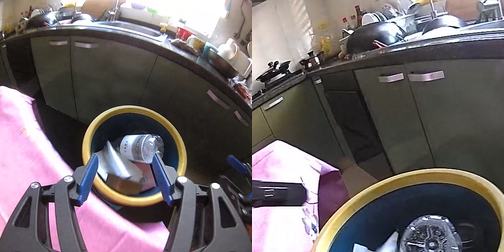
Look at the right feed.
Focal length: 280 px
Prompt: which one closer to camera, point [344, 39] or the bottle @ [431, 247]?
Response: bottle @ [431, 247]

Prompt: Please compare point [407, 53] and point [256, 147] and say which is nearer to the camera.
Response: point [407, 53]

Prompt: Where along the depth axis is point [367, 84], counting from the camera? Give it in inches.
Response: 41.8

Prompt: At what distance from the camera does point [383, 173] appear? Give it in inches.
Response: 62.8

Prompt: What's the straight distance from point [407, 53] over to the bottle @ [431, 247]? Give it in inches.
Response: 22.0

